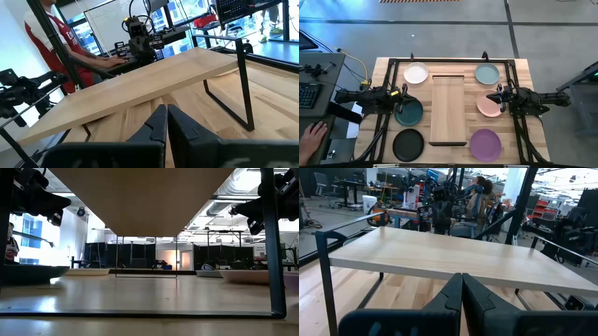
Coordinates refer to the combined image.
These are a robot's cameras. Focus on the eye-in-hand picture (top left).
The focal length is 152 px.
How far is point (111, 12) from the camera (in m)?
3.176
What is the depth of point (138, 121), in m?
0.466
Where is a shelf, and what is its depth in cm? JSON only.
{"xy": [154, 76], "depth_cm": 31.2}
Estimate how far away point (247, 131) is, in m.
0.293
